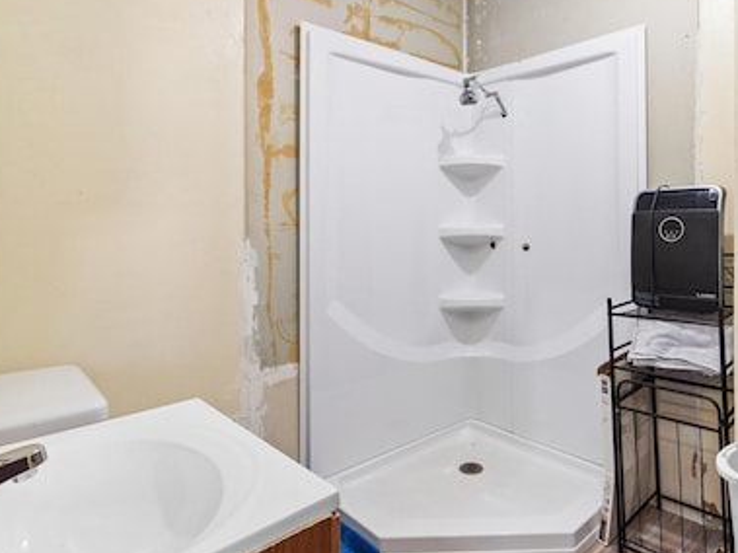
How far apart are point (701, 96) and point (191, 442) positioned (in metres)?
1.80

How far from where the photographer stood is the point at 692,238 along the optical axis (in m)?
1.37

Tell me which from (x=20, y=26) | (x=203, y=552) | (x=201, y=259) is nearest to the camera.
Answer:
(x=203, y=552)

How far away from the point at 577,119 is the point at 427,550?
166 cm

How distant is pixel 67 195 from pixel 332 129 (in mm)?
876

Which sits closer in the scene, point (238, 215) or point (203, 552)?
point (203, 552)

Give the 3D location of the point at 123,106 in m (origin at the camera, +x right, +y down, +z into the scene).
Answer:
(-0.69, -0.51, 1.61)

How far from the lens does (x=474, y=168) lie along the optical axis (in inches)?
89.3

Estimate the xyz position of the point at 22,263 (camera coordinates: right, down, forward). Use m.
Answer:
(-0.87, -0.05, 1.52)

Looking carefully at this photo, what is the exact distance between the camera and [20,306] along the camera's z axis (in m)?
1.52

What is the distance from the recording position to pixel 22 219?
1.51 m

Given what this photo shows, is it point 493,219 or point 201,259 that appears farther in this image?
point 493,219

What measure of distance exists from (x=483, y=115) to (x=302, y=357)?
4.41 ft

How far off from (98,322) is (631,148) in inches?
71.9

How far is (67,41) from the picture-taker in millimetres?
1516

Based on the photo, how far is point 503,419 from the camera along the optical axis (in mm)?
2339

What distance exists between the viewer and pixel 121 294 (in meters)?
1.65

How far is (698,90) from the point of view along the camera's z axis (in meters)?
1.53

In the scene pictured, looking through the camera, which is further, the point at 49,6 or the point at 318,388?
the point at 318,388

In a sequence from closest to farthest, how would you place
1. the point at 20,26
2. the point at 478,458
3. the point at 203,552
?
the point at 203,552 → the point at 20,26 → the point at 478,458

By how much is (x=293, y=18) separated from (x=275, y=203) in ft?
2.29

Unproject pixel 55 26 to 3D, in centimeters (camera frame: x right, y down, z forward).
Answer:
(-82, -69, 150)

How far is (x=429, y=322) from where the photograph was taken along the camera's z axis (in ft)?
7.62
